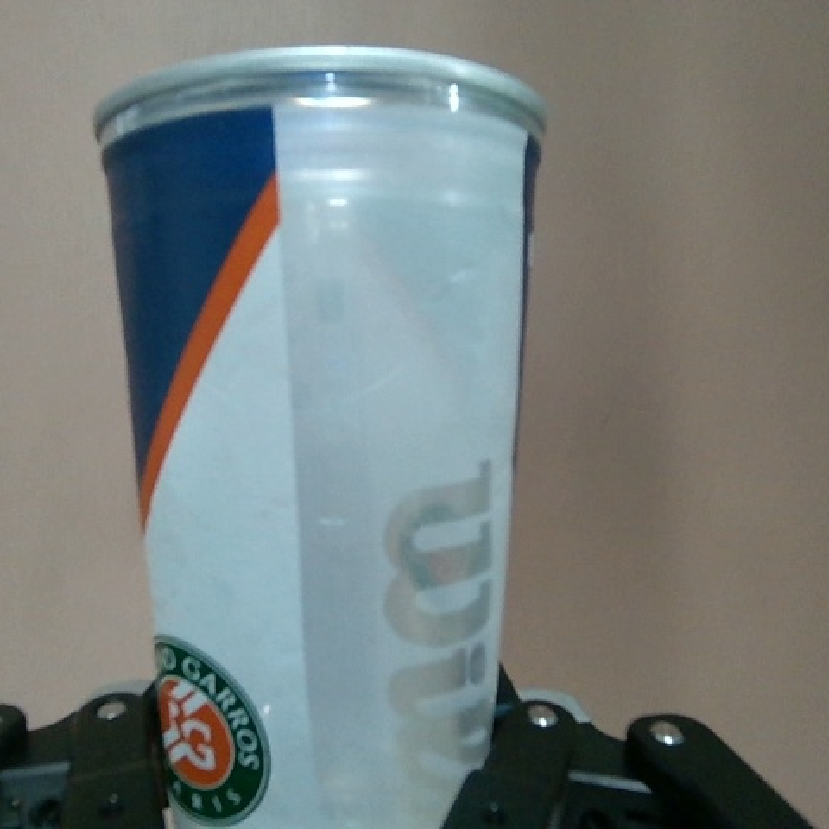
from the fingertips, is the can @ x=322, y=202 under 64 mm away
no
